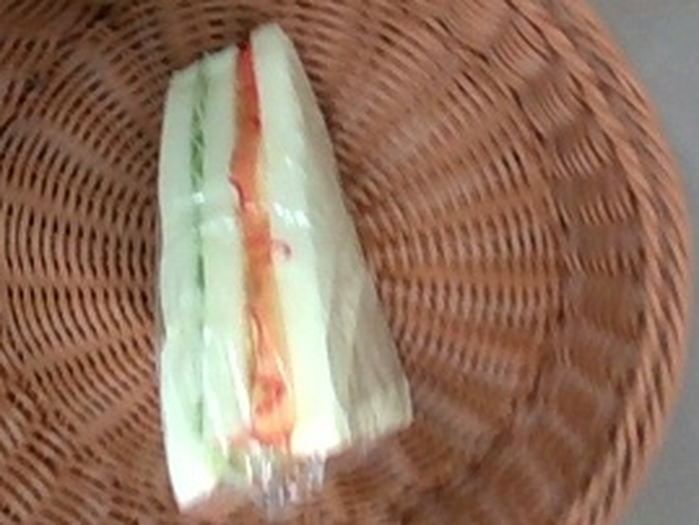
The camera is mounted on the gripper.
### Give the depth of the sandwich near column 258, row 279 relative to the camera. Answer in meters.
Roughly 0.292m from the viewpoint.

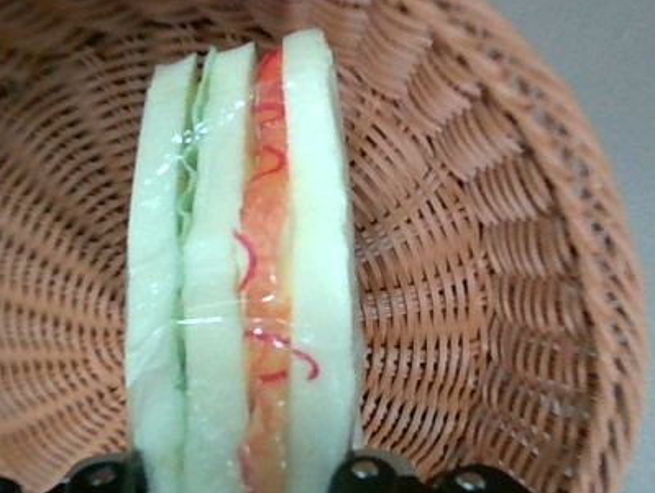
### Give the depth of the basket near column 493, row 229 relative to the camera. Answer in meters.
Roughly 0.221m from the viewpoint.

